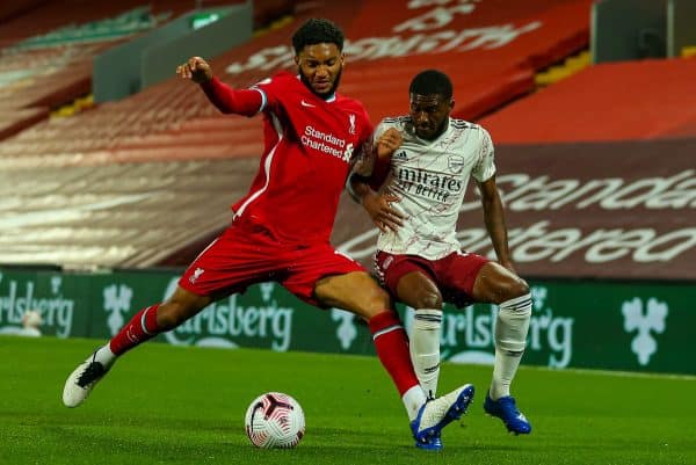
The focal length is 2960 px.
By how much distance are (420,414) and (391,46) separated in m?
34.7

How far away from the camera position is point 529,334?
2473 cm

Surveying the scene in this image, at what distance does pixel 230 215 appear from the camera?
117 ft

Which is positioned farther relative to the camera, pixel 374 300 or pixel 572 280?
pixel 572 280

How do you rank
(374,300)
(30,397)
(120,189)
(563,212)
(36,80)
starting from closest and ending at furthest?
(374,300)
(30,397)
(563,212)
(120,189)
(36,80)

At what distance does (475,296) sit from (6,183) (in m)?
34.1

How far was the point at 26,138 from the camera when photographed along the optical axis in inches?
2014

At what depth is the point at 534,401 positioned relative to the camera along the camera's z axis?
18469 millimetres

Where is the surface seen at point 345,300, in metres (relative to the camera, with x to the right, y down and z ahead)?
(-0.01, 0.29, 12.40)

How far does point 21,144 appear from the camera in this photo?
50594 millimetres

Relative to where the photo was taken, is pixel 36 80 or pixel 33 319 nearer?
pixel 33 319

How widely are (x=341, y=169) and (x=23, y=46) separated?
49672 mm

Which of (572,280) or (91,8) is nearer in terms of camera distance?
(572,280)

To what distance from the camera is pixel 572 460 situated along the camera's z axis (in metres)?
11.2

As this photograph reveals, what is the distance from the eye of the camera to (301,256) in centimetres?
1281

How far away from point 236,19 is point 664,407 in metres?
36.2

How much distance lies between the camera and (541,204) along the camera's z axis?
30.1 meters

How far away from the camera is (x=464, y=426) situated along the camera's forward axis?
14.7 meters

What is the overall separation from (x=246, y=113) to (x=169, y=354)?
14165mm

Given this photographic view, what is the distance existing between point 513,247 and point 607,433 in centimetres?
1390

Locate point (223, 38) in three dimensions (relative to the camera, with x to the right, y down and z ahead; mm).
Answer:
(-2230, -3465, 53000)

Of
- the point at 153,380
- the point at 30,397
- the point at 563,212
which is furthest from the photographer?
the point at 563,212

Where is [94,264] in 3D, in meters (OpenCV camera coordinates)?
(-2.95, 0.38, 34.47)
